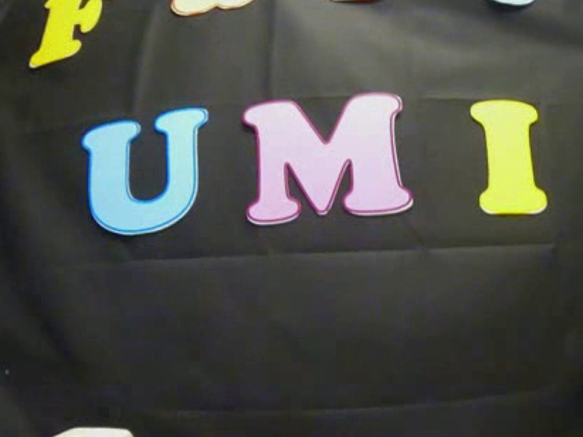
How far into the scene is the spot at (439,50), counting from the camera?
105.4 cm.

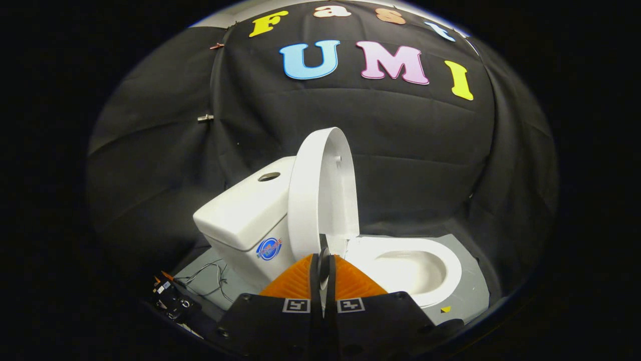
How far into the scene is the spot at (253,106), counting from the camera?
76.0 cm.

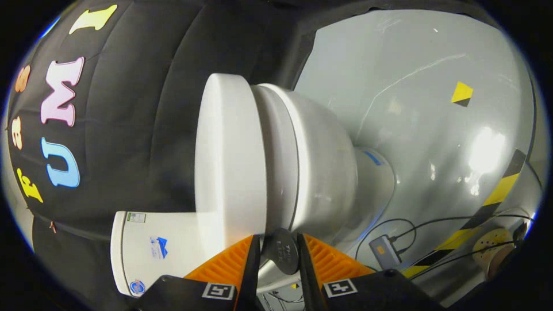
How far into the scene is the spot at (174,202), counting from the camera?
96.2 cm.

